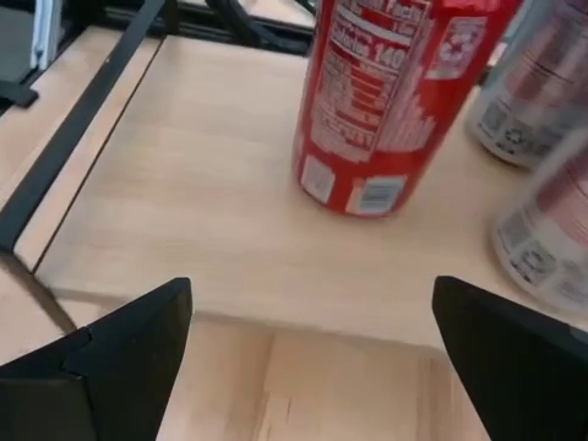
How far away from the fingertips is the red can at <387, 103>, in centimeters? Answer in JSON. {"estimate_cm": 8.2}
